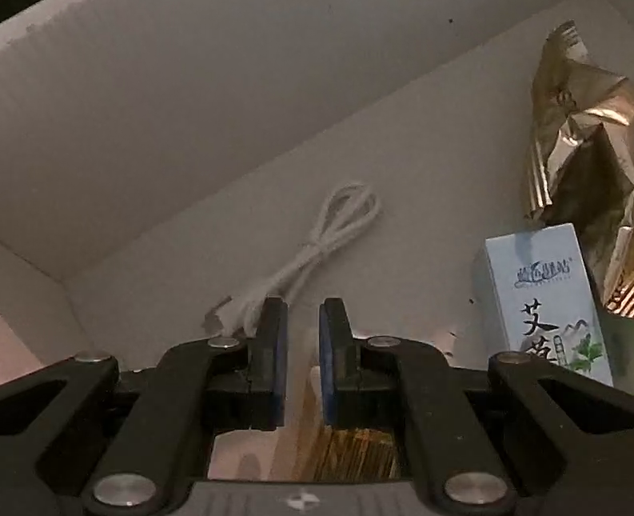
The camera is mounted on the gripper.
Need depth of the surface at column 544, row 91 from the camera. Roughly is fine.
19 centimeters
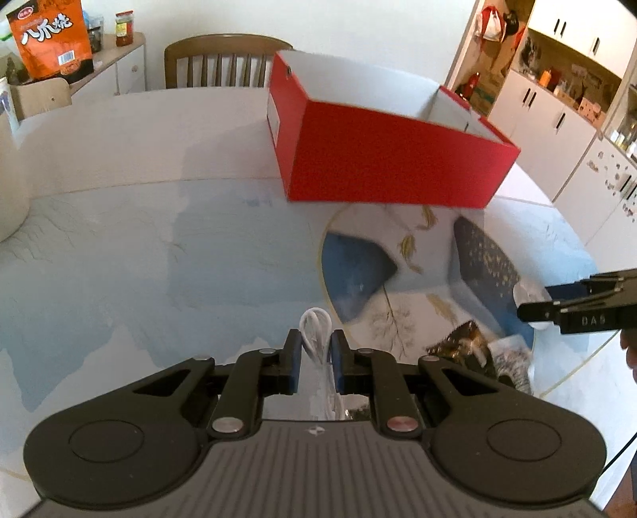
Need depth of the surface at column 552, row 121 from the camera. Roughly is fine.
148 centimeters
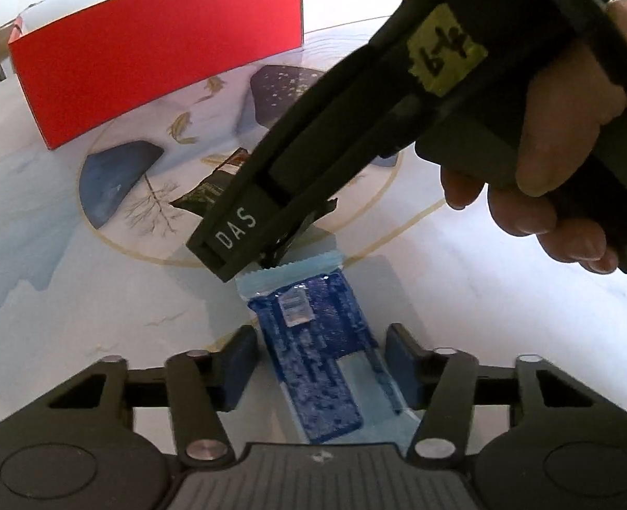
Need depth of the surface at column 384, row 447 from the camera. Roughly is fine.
6 centimeters
